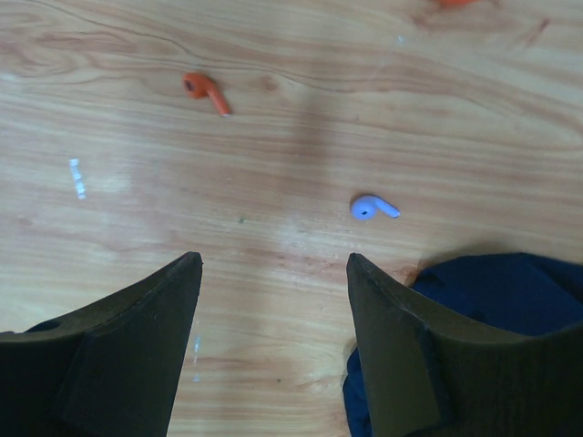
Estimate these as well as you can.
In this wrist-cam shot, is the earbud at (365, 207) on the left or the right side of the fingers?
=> right
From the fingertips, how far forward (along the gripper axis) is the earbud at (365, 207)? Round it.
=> 7 centimeters
